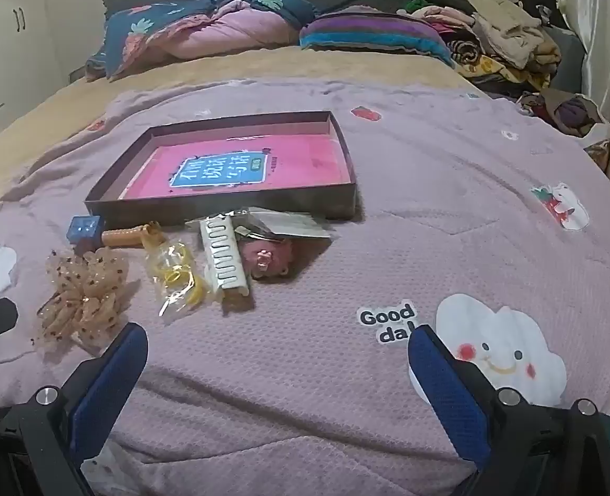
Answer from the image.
how far past the surface at (546, 327) is the surface at (88, 241), depth-wise
(in centimeters) A rough figure will do.
Answer: Around 7 cm
how far past the surface at (262, 121) is the surface at (386, 31), depth-wise
(in centimeters) A rough figure will do.
Answer: Around 56 cm
how far past the surface at (131, 433) is the surface at (232, 238), depth-wise
(in centimeters) A rough figure will do.
Answer: Around 8 cm
Estimate the real-world distance between the surface at (88, 241) and the surface at (262, 121). (in centimeters) A rough figure will do.
Answer: Around 32 cm
